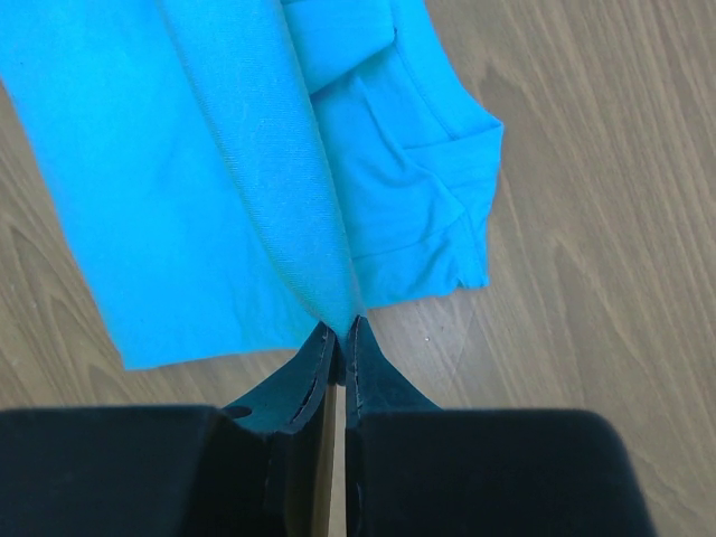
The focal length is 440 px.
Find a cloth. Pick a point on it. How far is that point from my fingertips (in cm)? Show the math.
Where the fingertips would meet: pixel (344, 329), depth ~ 14.9 cm
Cloth: pixel (235, 213), depth ~ 21.8 cm
Forward = object depth - fingertip depth = 21.8 - 14.9 = 6.9 cm
Right of the fingertips ~ -5.6 cm
Down from the fingertips ~ -4.8 cm
Total distance = sqrt(forward**2 + right**2 + down**2) = sqrt(6.9**2 + (-5.6)**2 + (-4.8)**2) = 10.1 cm
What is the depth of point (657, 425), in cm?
27.4
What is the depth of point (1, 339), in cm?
25.8
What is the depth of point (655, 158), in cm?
24.9
